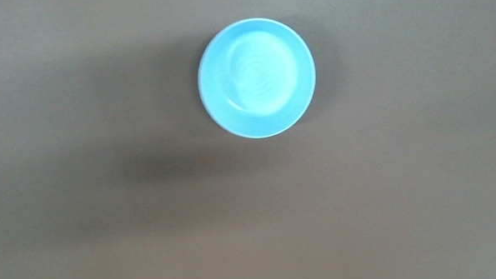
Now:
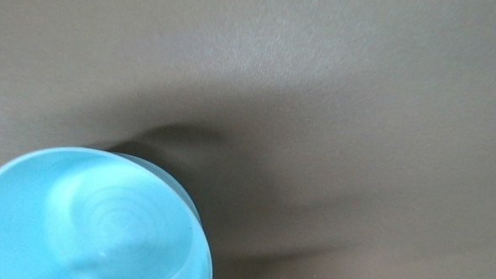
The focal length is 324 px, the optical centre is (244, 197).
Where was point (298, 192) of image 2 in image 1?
[352, 59]
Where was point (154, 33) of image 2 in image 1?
out of view
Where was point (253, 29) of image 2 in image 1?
out of view
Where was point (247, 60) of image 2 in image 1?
out of view
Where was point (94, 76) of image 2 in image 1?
out of view
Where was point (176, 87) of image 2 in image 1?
out of view
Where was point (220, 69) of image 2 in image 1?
out of view
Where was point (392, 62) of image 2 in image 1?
out of view
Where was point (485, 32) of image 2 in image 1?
out of view
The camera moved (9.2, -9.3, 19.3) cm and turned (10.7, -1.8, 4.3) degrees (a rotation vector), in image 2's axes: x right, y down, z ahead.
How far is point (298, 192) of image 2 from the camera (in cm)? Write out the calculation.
In image 1: (352, 59)
Lens distortion: small
With the camera's turn undone = (352, 59) rotated by (-10.7, 1.8, -4.3) degrees = (349, 117)
Shift in y = 117 - 192 = -75 px
Pixels from centre = 117 - 197 = -80 px
Depth = (focal length × move down - pixels from centre × move ahead) / shift = (324 × (-9.3) - (-80) × 19.3) / (-75) = (-3013.2 - (-1544)) / (-75) = -1469.2 / (-75) = 19.6 cm
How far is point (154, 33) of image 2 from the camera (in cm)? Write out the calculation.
In image 1: out of view, so can't triangulate
Depth by eye ≈ 16.1 cm
